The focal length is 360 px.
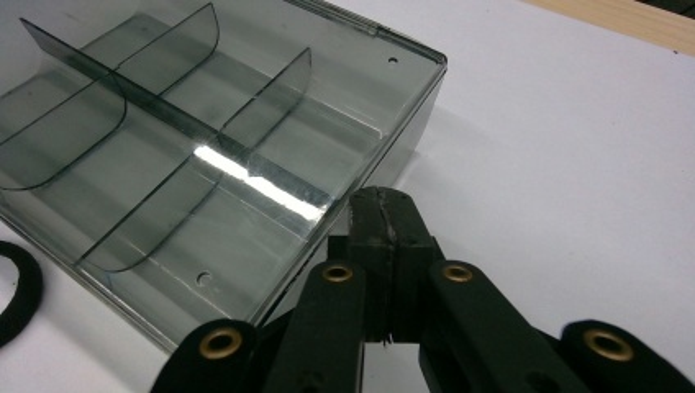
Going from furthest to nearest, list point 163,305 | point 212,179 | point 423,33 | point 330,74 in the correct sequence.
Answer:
1. point 423,33
2. point 330,74
3. point 212,179
4. point 163,305

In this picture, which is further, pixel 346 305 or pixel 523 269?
pixel 523 269

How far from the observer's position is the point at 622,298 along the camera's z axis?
0.136 m

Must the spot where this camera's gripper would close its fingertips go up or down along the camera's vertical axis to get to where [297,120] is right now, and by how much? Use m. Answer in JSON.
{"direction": "up", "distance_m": 0.045}

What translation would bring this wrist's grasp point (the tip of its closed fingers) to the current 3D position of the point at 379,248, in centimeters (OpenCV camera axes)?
(-0.2, 0.3, -3.5)

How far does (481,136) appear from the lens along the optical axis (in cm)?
17.4

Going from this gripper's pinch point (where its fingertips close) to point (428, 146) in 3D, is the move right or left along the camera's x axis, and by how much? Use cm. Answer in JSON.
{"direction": "right", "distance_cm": 3.0}

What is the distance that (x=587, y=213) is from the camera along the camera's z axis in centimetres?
15.4

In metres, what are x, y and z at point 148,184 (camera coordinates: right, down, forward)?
(-0.084, -0.005, 0.151)

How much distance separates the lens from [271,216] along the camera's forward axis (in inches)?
5.46

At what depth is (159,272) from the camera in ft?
0.432

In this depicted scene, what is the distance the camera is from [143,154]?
15.8cm

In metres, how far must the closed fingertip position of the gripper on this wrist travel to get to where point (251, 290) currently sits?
0.046

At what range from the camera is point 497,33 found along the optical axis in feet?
0.702

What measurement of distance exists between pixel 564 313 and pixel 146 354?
150mm

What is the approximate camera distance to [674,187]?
0.534 feet

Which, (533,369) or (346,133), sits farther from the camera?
(346,133)

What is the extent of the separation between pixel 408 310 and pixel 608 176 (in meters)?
0.143

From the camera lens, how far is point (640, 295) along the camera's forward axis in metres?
0.137

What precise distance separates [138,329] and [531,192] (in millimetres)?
165

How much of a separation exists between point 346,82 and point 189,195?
93 millimetres

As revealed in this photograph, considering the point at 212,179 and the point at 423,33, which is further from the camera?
the point at 423,33

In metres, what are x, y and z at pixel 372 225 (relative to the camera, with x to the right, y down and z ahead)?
(0.006, 0.007, 0.085)

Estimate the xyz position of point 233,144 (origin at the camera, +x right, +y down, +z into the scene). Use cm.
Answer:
(-5.0, -2.3, 15.7)

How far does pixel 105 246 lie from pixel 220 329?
10.4cm

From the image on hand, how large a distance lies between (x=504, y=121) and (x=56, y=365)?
20.8cm

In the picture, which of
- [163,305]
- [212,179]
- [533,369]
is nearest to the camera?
[533,369]
